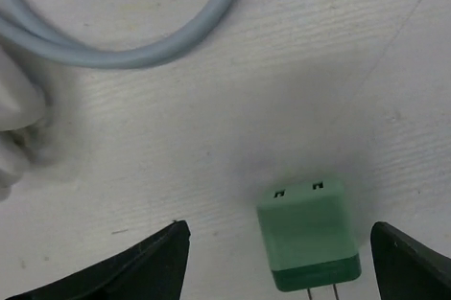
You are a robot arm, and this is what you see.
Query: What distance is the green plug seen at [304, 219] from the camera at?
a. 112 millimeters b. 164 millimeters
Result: b. 164 millimeters
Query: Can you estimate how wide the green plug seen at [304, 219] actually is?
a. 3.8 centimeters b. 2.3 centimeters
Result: a. 3.8 centimeters
